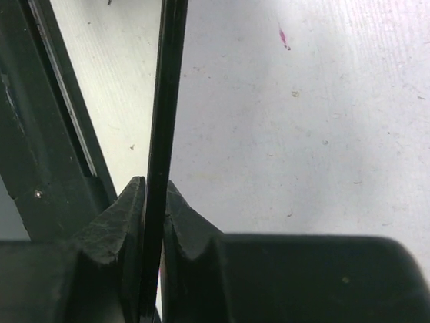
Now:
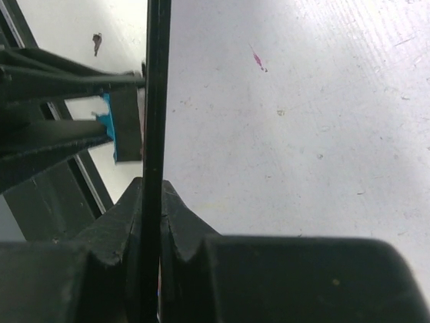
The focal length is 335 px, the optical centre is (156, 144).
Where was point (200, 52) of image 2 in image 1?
[224, 18]
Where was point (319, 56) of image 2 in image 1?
[346, 42]
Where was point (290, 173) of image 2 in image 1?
[292, 154]
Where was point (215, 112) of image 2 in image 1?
[228, 83]
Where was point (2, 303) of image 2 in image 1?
on the gripper
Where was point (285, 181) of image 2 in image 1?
[285, 162]
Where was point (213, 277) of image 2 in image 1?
on the gripper
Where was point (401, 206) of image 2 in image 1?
[392, 199]
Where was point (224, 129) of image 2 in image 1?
[234, 103]
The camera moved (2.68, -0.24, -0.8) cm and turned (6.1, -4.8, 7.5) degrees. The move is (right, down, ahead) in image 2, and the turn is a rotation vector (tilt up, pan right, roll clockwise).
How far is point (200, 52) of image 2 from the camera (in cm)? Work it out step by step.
In image 1: (224, 18)
Lens distortion: small
Corrected for the turn = (224, 18) rotated by (-6.1, 4.8, -7.5) degrees = (236, 46)
Shift in x = 236 - 200 = 36 px
Pixels from centre = 236 - 156 = 80 px
Depth = (focal length · move right - pixels from centre · move ahead) / shift = (335 · 2.68 - 80 · (-0.8)) / 36 = (897.8 - (-64)) / 36 = 961.8 / 36 = 26.7 cm
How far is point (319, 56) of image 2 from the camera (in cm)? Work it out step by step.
In image 1: (346, 42)
Lens distortion: small
Corrected for the turn = (346, 42) rotated by (-6.1, 4.8, -7.5) degrees = (365, 50)
Shift in x = 365 - 319 = 46 px
Pixels from centre = 365 - 156 = 209 px
Depth = (focal length · move right - pixels from centre · move ahead) / shift = (335 · 2.68 - 209 · (-0.8)) / 46 = (897.8 - (-167.2)) / 46 = 1065 / 46 = 23.2 cm
